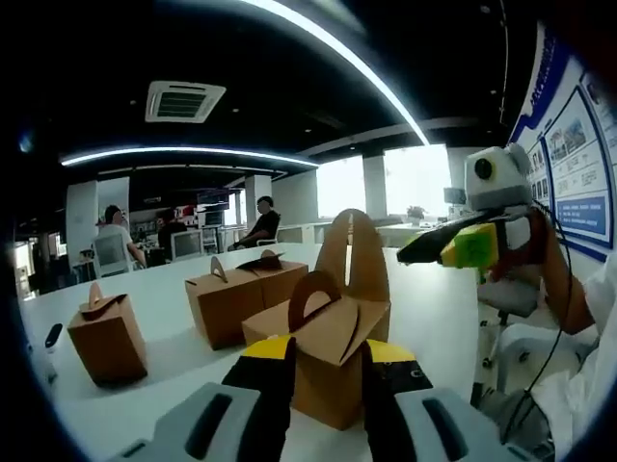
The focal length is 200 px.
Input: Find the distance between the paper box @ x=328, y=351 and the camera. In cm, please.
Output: I'd say 11.0 cm.
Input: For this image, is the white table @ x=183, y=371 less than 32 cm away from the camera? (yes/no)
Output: yes
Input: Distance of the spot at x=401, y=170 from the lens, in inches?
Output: About 167.4 in.
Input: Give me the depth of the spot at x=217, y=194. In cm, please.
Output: About 293.0 cm.
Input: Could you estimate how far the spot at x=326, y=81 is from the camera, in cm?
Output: Estimated at 200.8 cm.
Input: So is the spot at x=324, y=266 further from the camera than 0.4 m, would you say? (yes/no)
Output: no
